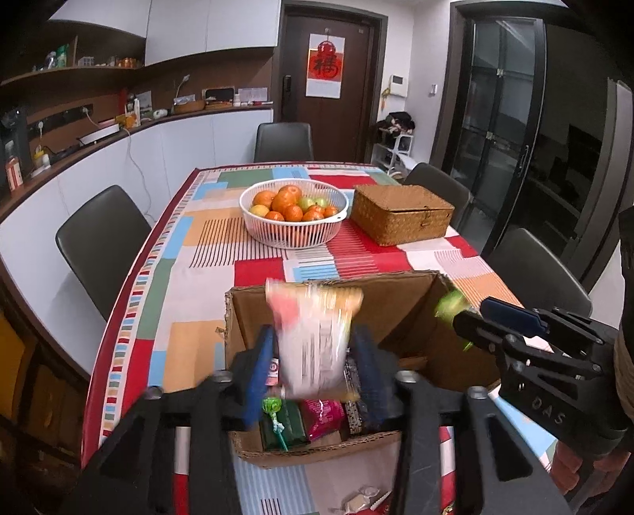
What is the true 3D distance from the open cardboard box at (400,301) to the spot at pixel (149,159)? Use m. Leave out the unit.
1.763

Locate a lidded wicker box and estimate the distance from the camera (m).
(400,218), 0.518m

